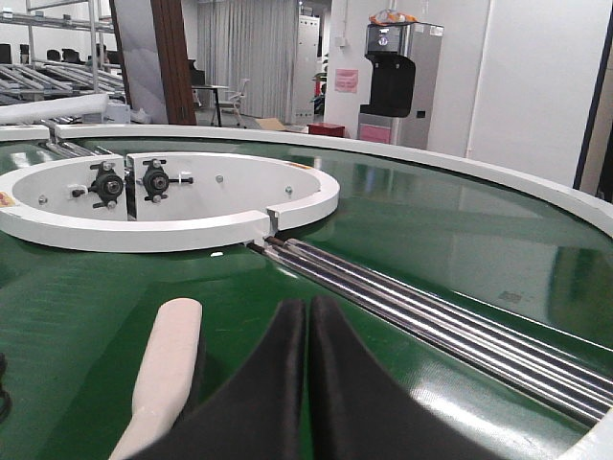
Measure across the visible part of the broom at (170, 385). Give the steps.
Actual size ~ 4.0 cm
Opposite edges: (137, 375), (191, 392)
Apparent size = sqrt((191 - 137)**2 + (392 - 375)**2) = 57 px
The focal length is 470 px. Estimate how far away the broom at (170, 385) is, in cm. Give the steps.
Distance from the camera = focal length * actual size / apparent size = 470 * 4.0 / 57 = 33.0 cm
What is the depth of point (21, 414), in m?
0.36
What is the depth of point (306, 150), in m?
1.61
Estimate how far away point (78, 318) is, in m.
0.49
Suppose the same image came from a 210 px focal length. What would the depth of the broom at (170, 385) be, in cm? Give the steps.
Distance from the camera = focal length * actual size / apparent size = 210 * 4.0 / 57 = 14.7 cm
